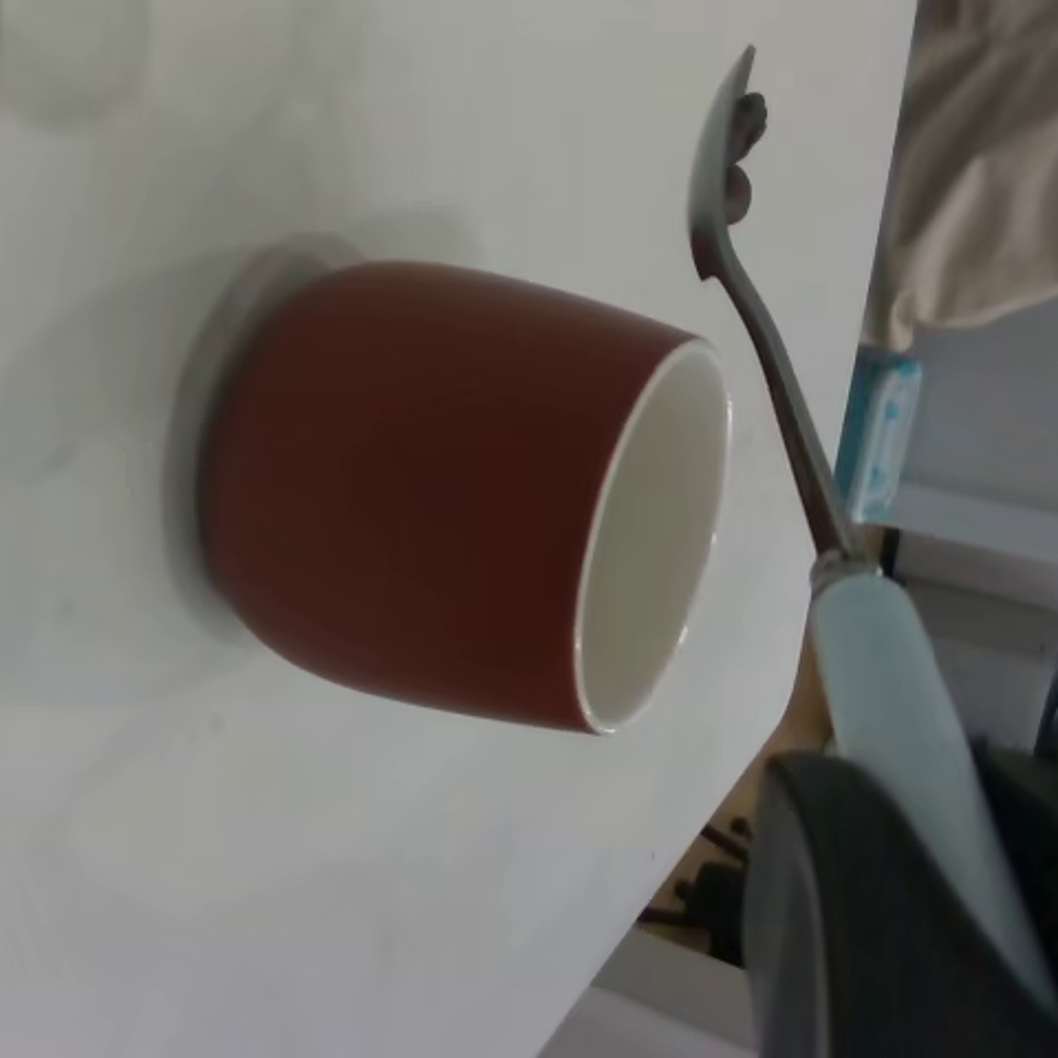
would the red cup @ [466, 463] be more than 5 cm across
Yes.

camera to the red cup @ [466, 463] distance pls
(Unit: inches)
Estimated at 9.7 in.

